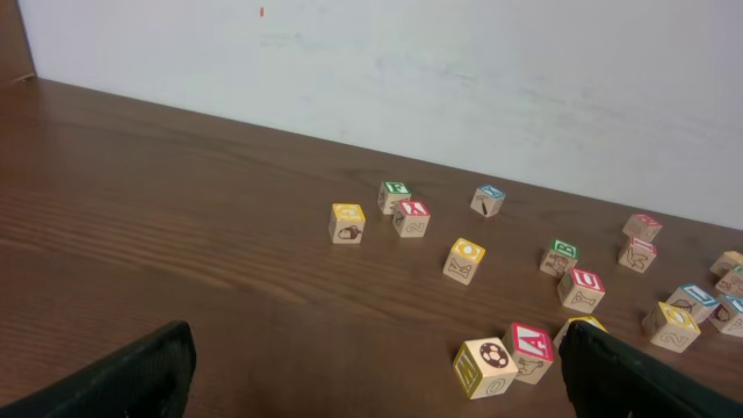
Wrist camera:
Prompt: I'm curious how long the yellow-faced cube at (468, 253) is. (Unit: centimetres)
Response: roughly 4.1 cm

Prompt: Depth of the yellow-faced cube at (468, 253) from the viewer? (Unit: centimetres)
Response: roughly 37.1 cm

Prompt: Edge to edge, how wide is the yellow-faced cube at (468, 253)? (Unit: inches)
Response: roughly 1.1 in

